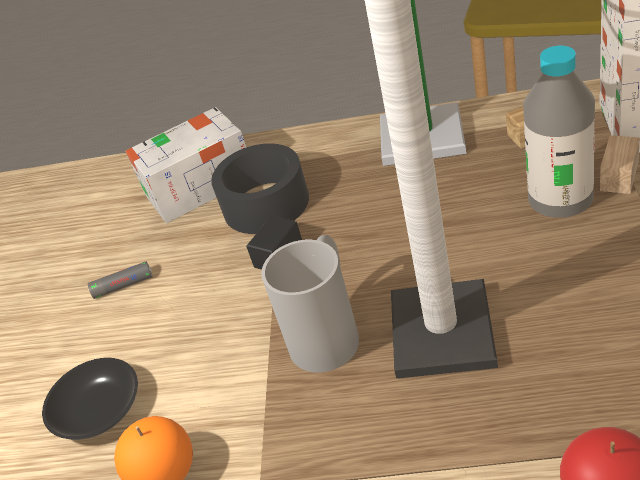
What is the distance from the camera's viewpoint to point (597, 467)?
0.539 meters

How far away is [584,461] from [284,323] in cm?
26.5

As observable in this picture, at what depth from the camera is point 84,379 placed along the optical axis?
30.17 inches

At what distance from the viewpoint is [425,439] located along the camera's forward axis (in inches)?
25.62

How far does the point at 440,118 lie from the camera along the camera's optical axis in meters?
0.946

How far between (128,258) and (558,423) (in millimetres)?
494

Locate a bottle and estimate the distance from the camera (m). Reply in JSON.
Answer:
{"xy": [559, 137], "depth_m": 0.741}

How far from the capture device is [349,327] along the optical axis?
712 mm

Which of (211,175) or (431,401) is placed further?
(211,175)

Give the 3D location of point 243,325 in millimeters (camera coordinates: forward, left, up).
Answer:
(789, 74, -83)

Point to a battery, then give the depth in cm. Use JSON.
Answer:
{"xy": [120, 280], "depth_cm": 85.5}

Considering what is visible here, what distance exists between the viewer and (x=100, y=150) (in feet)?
8.401

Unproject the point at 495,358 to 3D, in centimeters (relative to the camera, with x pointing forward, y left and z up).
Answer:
(67.8, -14.6, -9.8)

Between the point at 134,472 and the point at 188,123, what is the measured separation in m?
0.452

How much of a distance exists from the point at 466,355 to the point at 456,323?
0.037 meters

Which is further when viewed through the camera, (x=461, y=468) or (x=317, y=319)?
(x=317, y=319)

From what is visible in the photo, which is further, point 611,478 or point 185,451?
point 185,451

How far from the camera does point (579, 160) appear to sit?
2.496ft

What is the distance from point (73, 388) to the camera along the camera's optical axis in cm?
76.2
